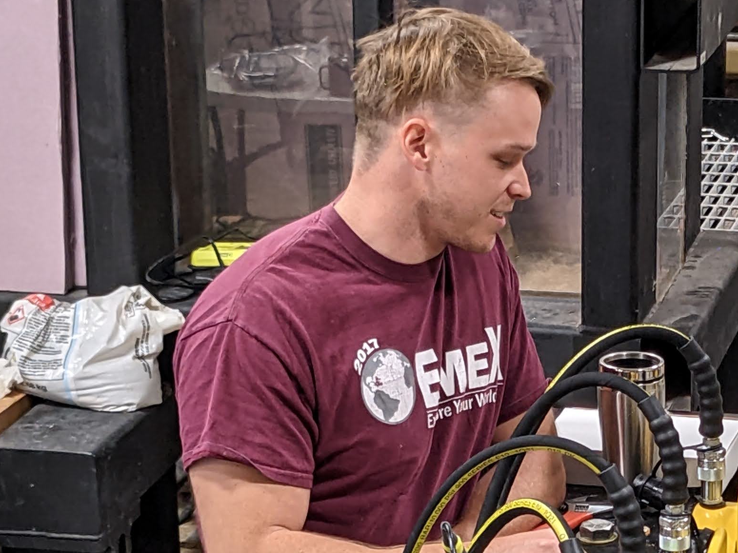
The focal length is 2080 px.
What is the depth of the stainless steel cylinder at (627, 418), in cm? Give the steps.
Endpoints: (632, 350), (632, 482)
True size ≈ 17.1 cm
Size in pixels = 482 − 350 = 132 px
Distance from the camera = focal length × true size / size in pixels = 2080 × 17.1 / 132 = 269.5 cm
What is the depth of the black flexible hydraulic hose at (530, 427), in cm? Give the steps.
Endpoints: (489, 484), (687, 485)
True size ≈ 19.8 cm
Size in pixels = √((687 − 489)² + (485 − 484)²) = 198 px
Distance from the camera = focal length × true size / size in pixels = 2080 × 19.8 / 198 = 208.0 cm
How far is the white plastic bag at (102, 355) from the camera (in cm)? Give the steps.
Endpoints: (0, 322), (183, 322)
True size ≈ 34.3 cm
Size in pixels = 183 − 0 = 183 px
Distance from the camera = focal length × true size / size in pixels = 2080 × 34.3 / 183 = 389.9 cm
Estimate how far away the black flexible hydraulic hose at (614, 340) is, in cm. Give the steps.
Endpoints: (563, 367), (721, 429)
True size ≈ 19.1 cm
Size in pixels = √((721 − 563)² + (429 − 367)²) = 170 px
Distance from the camera = focal length × true size / size in pixels = 2080 × 19.1 / 170 = 233.7 cm
